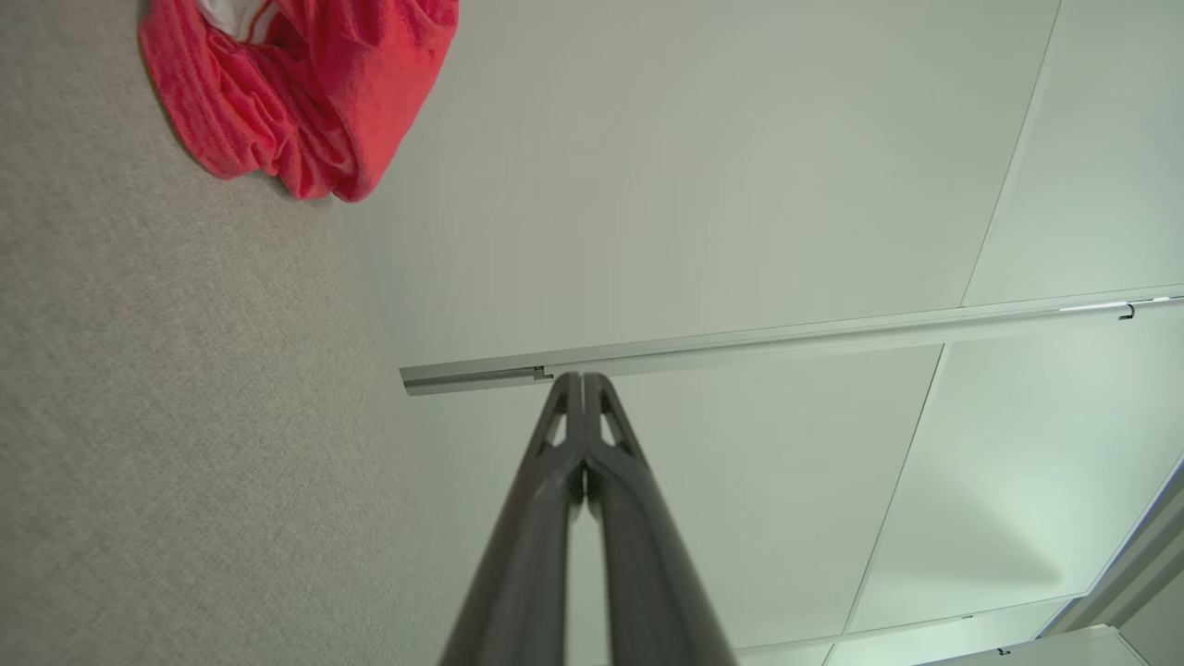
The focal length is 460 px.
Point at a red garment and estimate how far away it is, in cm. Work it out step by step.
Position in the image: (293, 107)
Endpoints: (162, 100), (424, 100)
Apparent size = 424 - 162 = 262 px
Actual size ~ 12.3 cm
Depth = focal length * actual size / apparent size = 460 * 12.3 / 262 = 21.6 cm
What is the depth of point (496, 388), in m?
0.83
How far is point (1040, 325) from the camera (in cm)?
85.9
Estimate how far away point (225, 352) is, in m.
0.21
